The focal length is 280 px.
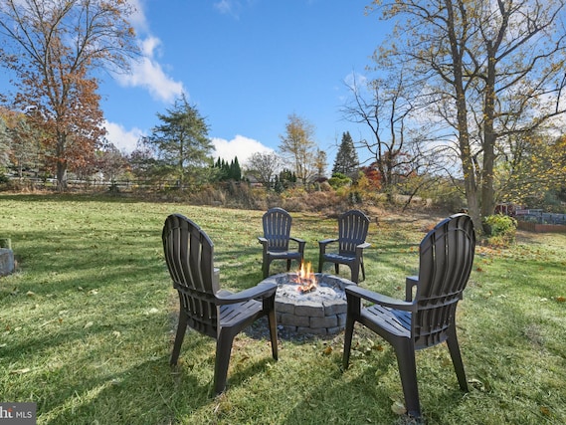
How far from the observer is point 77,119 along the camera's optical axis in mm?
15922

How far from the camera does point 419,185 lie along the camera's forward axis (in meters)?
9.33

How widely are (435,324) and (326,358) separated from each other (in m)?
0.85

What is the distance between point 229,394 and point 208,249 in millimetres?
902

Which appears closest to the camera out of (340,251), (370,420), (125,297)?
(370,420)

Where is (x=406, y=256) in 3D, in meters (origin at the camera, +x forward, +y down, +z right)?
(5.68, 0.88, 2.48)

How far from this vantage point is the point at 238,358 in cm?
208

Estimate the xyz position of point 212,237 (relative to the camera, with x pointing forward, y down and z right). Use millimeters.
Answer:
(6668, 585, -1652)

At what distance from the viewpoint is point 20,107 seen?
14.9 m

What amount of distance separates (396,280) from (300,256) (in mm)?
1423

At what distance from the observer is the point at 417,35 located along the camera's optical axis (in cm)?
910

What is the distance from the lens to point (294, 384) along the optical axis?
1.83m

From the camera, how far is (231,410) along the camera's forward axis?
1.60m

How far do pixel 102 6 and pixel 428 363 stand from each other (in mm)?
21468

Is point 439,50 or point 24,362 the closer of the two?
point 24,362

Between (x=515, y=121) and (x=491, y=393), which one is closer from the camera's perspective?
(x=491, y=393)

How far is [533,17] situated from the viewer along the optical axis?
25.8 feet

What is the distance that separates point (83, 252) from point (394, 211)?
13.1 meters

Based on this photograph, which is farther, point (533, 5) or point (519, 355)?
point (533, 5)

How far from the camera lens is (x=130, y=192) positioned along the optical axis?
683 inches

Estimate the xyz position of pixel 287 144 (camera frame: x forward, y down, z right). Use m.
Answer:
(28.69, -6.83, 0.52)

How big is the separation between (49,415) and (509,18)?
40.5ft

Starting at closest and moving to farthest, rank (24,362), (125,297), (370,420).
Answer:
(370,420) → (24,362) → (125,297)
